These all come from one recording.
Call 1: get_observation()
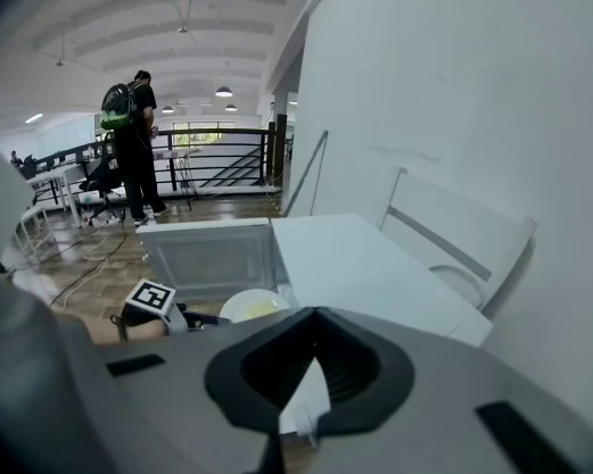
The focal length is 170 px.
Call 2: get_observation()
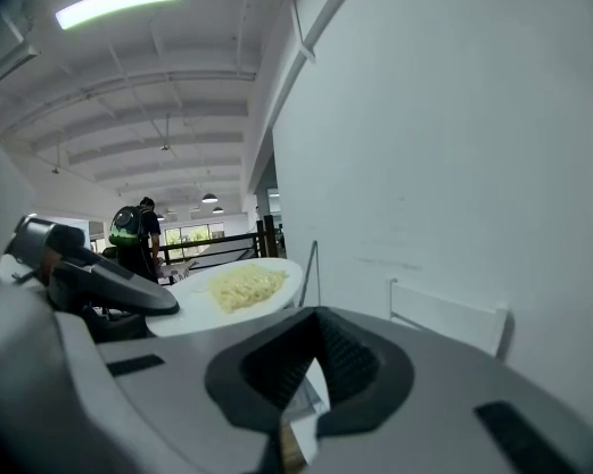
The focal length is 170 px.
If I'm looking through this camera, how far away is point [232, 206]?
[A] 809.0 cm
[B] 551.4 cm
[B]

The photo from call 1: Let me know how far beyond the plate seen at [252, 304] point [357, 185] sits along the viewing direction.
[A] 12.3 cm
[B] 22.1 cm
[B]

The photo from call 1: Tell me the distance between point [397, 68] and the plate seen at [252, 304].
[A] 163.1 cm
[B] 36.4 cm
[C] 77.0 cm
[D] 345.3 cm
[C]

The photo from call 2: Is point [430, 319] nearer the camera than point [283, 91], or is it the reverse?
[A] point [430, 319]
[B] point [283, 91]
[A]

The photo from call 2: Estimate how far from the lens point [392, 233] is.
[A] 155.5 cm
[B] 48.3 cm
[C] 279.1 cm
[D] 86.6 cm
[B]

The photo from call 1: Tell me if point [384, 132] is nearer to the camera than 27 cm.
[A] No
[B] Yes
[A]

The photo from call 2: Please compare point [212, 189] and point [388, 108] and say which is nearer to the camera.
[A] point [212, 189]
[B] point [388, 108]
[B]

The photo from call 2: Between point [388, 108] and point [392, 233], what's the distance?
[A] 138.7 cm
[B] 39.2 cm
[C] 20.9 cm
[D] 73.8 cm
[B]

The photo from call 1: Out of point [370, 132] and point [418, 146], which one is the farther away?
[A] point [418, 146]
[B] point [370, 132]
[B]

